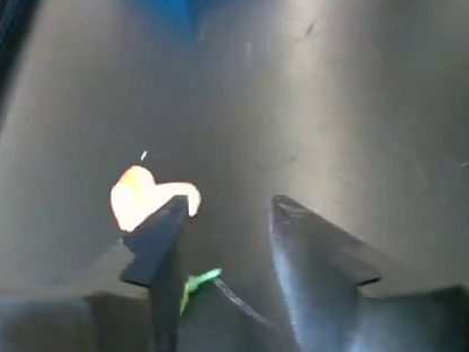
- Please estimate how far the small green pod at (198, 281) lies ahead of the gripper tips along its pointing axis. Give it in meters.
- 0.031m more.
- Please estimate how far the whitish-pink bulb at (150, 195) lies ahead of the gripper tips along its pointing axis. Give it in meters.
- 0.055m more.
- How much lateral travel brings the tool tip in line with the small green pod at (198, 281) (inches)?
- Around 0.4in to the left.
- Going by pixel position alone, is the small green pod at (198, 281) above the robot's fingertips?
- No.
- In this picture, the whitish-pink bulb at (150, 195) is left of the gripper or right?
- Left, I think.
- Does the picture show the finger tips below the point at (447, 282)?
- No.
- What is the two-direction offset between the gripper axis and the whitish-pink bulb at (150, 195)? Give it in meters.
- It's 0.033m to the left and 0.022m down.
